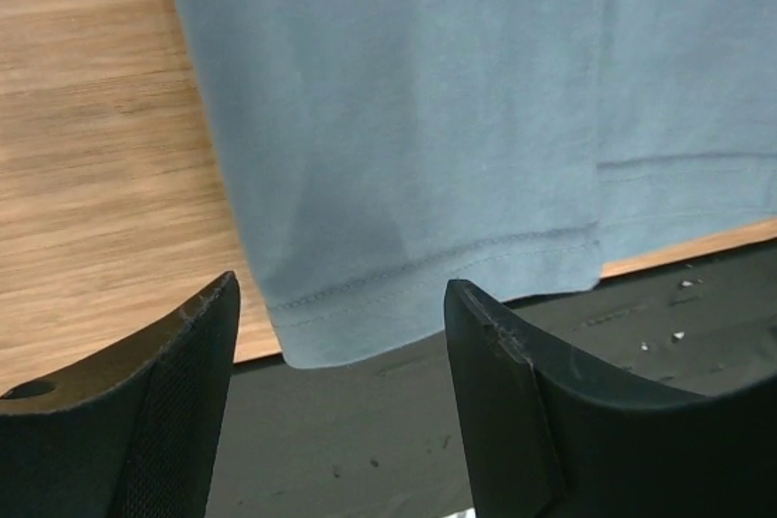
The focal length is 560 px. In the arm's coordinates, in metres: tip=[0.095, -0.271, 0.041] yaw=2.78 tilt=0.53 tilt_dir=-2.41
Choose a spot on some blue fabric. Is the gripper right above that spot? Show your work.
Blue fabric: at (515, 85)
Where the gripper would land: (323, 246)
Offset right in the image ~ 0.061 m
Offset up in the image ~ 0.047 m
Image right, in the arm's axes = (cos(yaw), sin(yaw)) = (cos(2.78), sin(2.78)) = (-0.935, 0.354)
Image up, in the arm's axes = (-sin(yaw), cos(yaw)) = (-0.354, -0.935)
Move = offset right * image right + offset up * image up = 0.061 * (-0.935, 0.354) + 0.047 * (-0.354, -0.935) = (-0.074, -0.022) m
Goal = tip + move = (0.095, -0.271) + (-0.074, -0.022) = (0.021, -0.293) m
Distance to move = sqrt((-0.074)**2 + (-0.022)**2) = 0.077 m
Lined up (within 0.02 m)? 0.077 >= 0.02, so no
